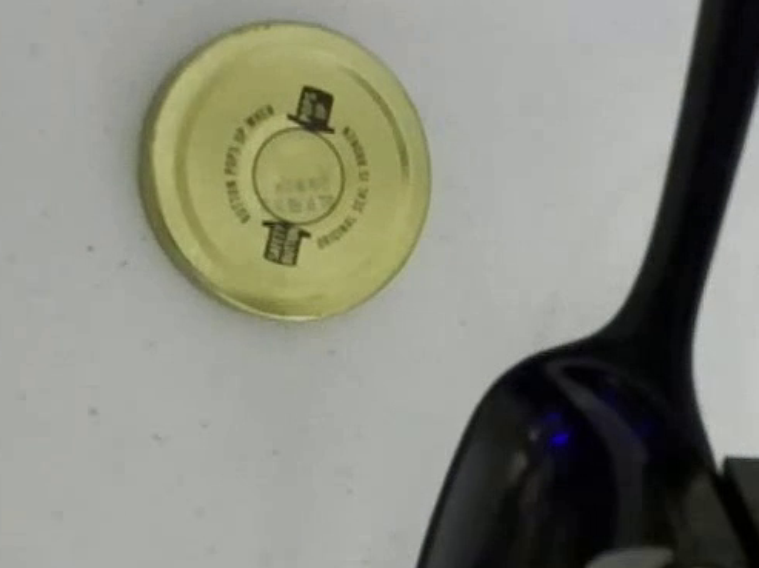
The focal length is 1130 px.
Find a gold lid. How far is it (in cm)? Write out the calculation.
Position in the image: (282, 133)
Opposite edges: (285, 23), (285, 319)
Apparent size = 319 - 23 = 296 px
Real size ≈ 6.5 cm
Distance from the camera = focal length × real size / apparent size = 1130 × 6.5 / 296 = 24.8 cm
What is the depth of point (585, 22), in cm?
30.0
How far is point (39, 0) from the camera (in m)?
0.234
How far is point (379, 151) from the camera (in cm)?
26.1
